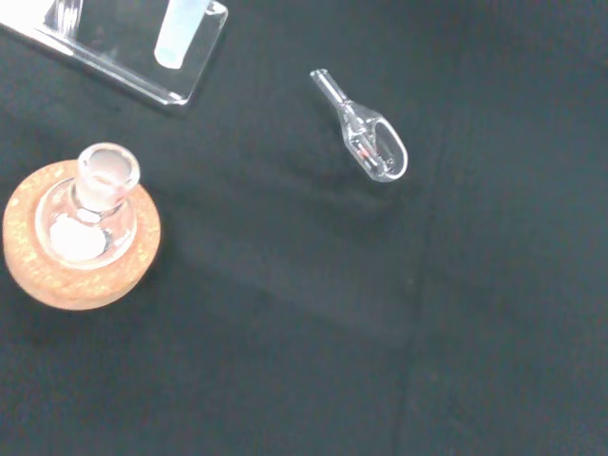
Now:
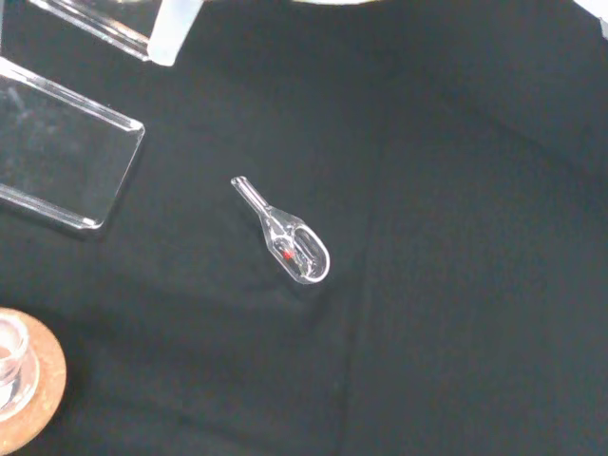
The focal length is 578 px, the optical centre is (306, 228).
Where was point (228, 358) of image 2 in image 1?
[307, 244]
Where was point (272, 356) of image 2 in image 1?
[348, 247]
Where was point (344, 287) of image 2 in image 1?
[418, 190]
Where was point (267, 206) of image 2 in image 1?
[346, 100]
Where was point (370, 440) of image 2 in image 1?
[441, 337]
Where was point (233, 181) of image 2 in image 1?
[312, 74]
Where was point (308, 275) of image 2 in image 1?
[385, 173]
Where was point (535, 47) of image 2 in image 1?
out of view
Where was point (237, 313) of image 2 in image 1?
[315, 202]
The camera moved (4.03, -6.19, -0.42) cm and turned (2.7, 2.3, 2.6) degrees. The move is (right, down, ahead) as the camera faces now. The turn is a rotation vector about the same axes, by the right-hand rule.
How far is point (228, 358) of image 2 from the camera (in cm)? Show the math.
Same point in image 1: (307, 244)
Lens distortion: small
Without the rotation = (307, 244) rotated by (-2.7, -2.3, -2.6) degrees = (285, 272)
Shift in y = 272 - 358 = -86 px
Pixels from centre = 272 - 228 = 44 px
Depth = (focal length × move down - pixels from centre × move ahead) / shift = (578 × (-6.19) - 44 × (-0.42)) / (-86) = (-3577.82 - (-18.48)) / (-86) = -3559.34 / (-86) = 41.4 cm
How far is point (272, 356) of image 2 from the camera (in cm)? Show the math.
Same point in image 1: (348, 247)
Lens distortion: small
Without the rotation = (348, 247) rotated by (-2.7, -2.3, -2.6) degrees = (326, 273)
Shift in y = 273 - 356 = -83 px
Pixels from centre = 273 - 228 = 45 px
Depth = (focal length × move down - pixels from centre × move ahead) / shift = (578 × (-6.19) - 45 × (-0.42)) / (-83) = (-3577.82 - (-18.9)) / (-83) = -3558.92 / (-83) = 42.9 cm
